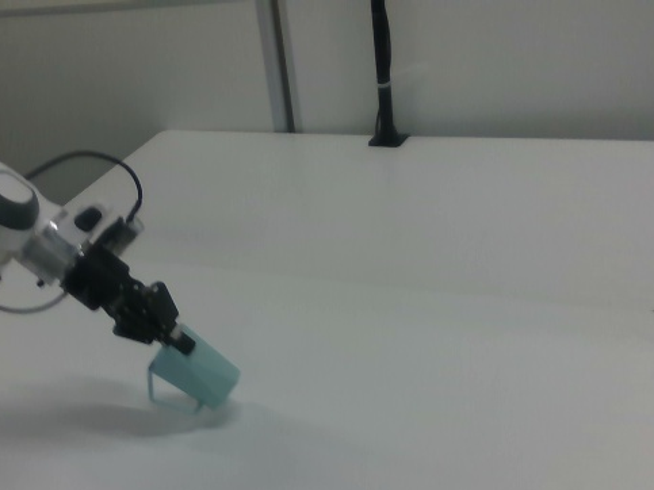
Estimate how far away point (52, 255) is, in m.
0.982
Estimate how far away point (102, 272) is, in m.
1.001
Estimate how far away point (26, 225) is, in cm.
91.1
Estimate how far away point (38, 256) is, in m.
0.982
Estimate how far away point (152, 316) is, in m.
1.035
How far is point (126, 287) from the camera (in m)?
1.007
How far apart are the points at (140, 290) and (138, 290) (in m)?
0.002
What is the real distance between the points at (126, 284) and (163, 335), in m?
0.088
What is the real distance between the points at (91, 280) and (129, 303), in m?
0.056
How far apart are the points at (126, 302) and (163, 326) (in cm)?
5.6
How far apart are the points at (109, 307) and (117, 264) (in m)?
0.068
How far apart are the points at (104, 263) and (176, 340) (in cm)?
13.4
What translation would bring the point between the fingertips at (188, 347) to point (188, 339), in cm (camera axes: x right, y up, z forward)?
0.1, 1.1, -1.3
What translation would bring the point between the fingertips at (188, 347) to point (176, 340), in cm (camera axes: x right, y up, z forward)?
-1.4, 0.9, -1.5
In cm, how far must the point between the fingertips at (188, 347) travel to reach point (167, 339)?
3.0
